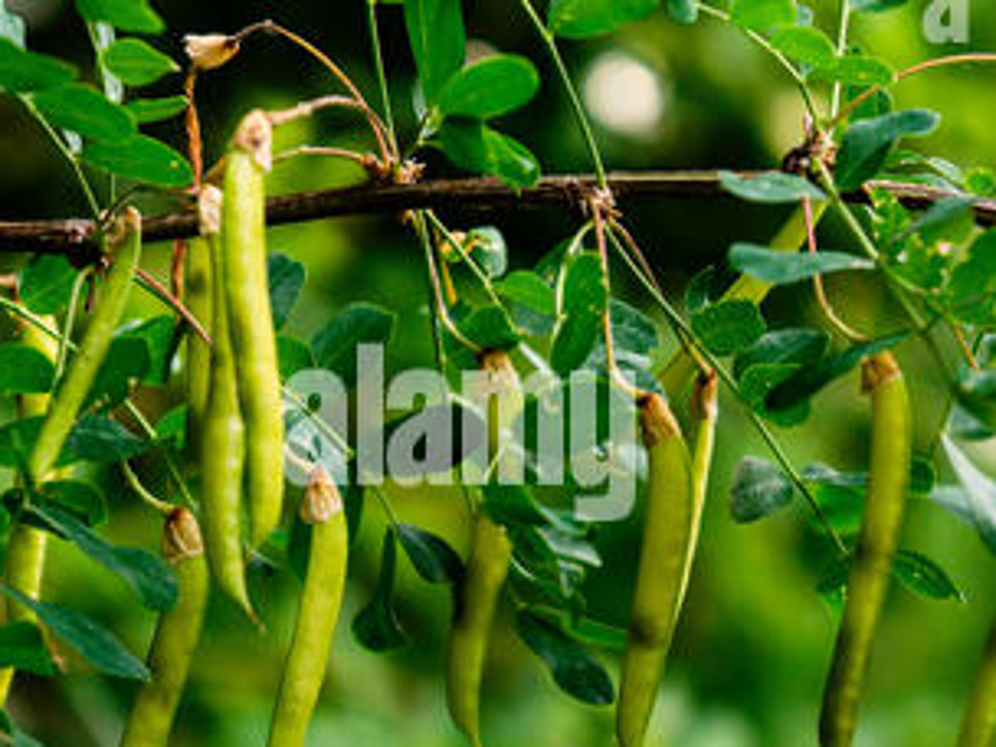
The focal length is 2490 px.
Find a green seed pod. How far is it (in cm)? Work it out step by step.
Location: (253, 322)
Endpoints: (244, 119), (267, 535)
Apparent span = sqrt((267 - 244)**2 + (535 - 119)**2) = 417 px
Real span ~ 4.3 cm
Depth = focal length * real span / apparent span = 2490 * 4.3 / 417 = 25.7 cm
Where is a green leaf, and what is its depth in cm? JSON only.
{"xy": [83, 637], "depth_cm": 27.9}
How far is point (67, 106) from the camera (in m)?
0.274
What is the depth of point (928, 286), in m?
0.267
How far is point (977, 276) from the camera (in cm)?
26.2
